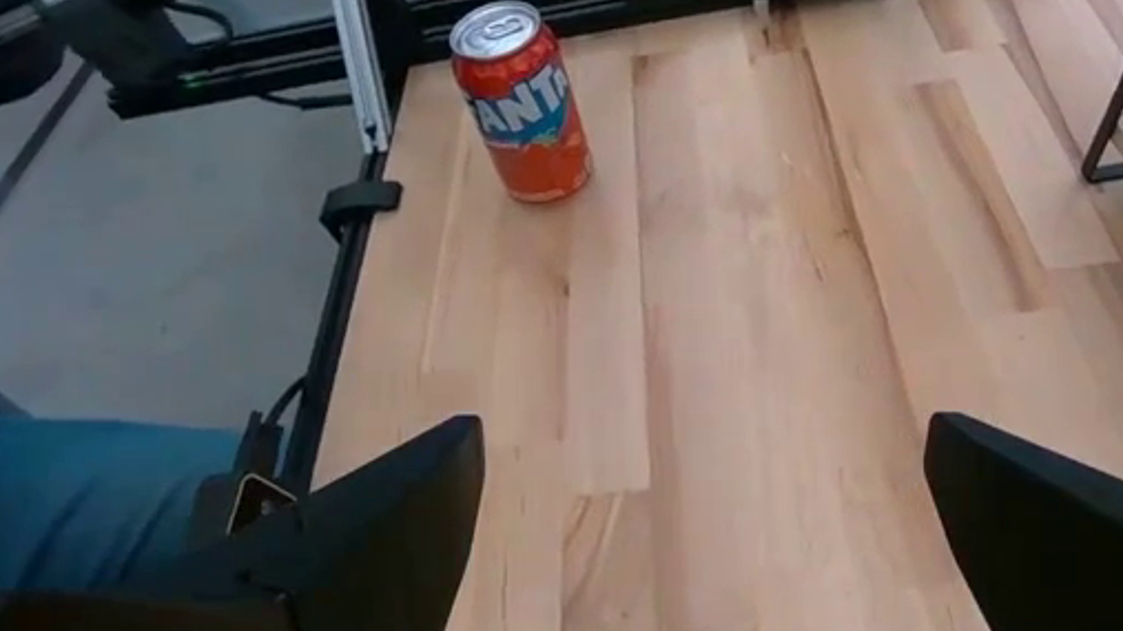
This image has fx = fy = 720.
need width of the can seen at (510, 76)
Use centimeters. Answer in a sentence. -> The span of the can seen at (510, 76) from edge to edge is 5.9 centimeters.
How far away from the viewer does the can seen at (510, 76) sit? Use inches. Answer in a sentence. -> The can seen at (510, 76) appears at a camera distance of 16.2 inches.
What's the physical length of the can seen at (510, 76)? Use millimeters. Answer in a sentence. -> Tip to tip, the can seen at (510, 76) measures about 125 millimeters.
